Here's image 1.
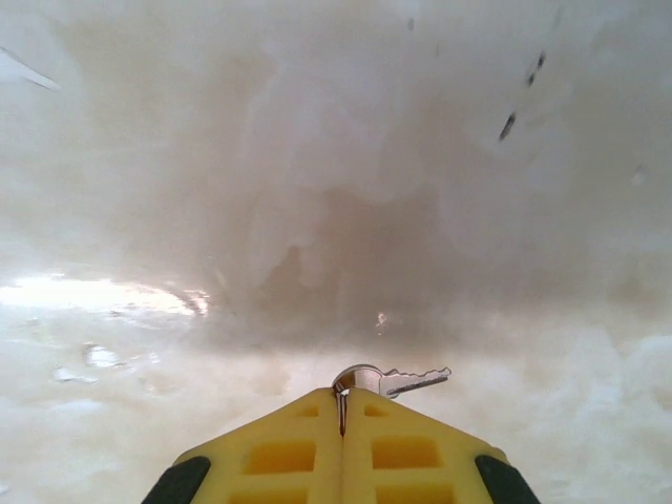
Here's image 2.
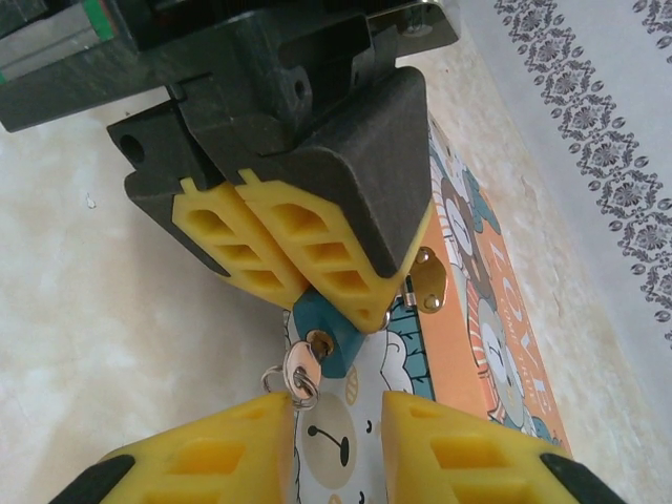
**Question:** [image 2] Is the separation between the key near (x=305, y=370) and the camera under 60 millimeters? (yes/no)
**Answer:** No

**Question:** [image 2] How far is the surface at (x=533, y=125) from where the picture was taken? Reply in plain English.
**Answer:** In camera coordinates, the surface at (x=533, y=125) has a depth of 600 millimeters.

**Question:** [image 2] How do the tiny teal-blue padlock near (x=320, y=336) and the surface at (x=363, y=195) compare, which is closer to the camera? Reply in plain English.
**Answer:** For the tiny teal-blue padlock near (x=320, y=336) versus the surface at (x=363, y=195), closer to the camera is the surface at (x=363, y=195).

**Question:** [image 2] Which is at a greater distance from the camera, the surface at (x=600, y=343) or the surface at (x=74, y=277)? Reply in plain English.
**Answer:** Depth comparison of the surface at (x=600, y=343) and the surface at (x=74, y=277): the farther is the surface at (x=600, y=343).

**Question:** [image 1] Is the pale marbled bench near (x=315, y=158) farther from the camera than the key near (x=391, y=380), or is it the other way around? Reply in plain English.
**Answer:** From the camera's viewpoint, the farther of the pale marbled bench near (x=315, y=158) and the key near (x=391, y=380) is the key.

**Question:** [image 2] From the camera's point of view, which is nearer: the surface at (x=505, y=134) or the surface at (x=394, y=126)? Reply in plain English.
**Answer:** Weighing the surface at (x=505, y=134) against the surface at (x=394, y=126) for camera distance, the nearer is the surface at (x=394, y=126).

